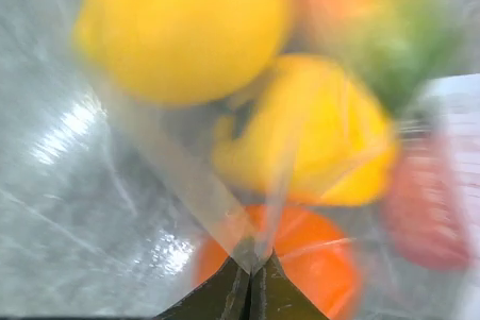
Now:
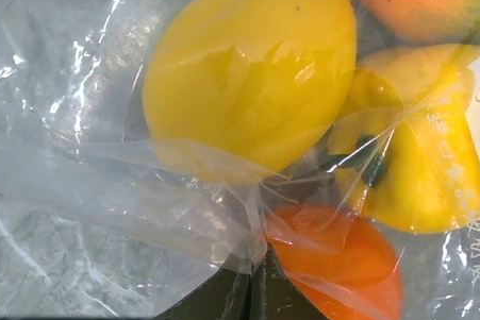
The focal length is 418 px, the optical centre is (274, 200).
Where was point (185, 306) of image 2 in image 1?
on the gripper
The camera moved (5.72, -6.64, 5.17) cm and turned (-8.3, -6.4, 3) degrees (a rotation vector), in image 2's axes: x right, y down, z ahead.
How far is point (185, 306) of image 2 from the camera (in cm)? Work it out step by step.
Match in image 1: it moves with the camera, so can't triangulate
Estimated depth ≈ 8.6 cm
